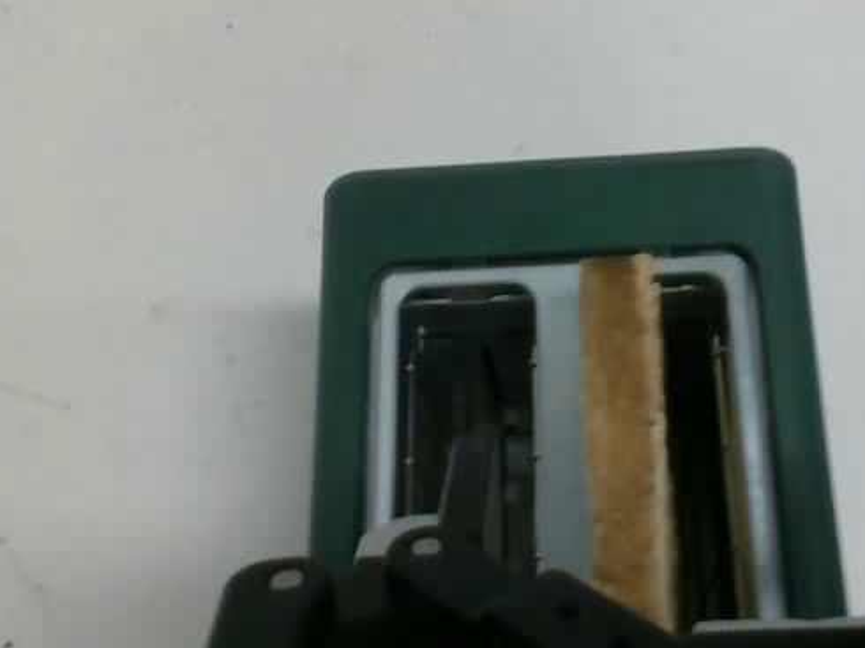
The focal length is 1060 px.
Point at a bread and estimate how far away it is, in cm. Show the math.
Position in the image: (622, 431)
Opposite edges: (586, 446), (665, 442)
Span in pixels = √((665 − 586)² + (446 − 442)²) = 79 px
True span ≈ 1.6 cm
Depth = focal length × true span ÷ span in pixels = 1060 × 1.6 ÷ 79 = 21.5 cm
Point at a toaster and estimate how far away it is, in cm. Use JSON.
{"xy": [560, 193], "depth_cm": 28.6}
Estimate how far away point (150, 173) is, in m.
0.484
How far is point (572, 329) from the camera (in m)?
0.273
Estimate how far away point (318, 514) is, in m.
0.260
